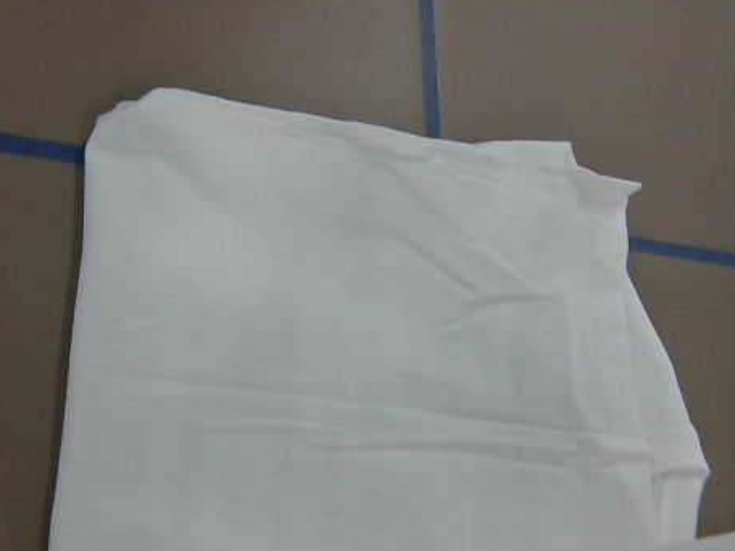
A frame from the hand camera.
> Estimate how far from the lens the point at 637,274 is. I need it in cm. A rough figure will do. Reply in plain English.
The camera is 49 centimetres from the point at 637,274.
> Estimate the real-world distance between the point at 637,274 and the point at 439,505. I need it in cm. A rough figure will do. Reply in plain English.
About 20 centimetres.
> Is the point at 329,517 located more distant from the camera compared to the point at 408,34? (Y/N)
N
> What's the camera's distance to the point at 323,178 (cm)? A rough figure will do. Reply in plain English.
Close to 41 centimetres.
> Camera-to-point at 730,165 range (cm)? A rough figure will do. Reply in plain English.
Somewhere near 55 centimetres.
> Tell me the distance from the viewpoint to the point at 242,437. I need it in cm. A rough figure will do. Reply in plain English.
The depth is 36 centimetres.
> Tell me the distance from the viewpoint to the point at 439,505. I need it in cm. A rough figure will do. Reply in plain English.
39 centimetres, roughly.
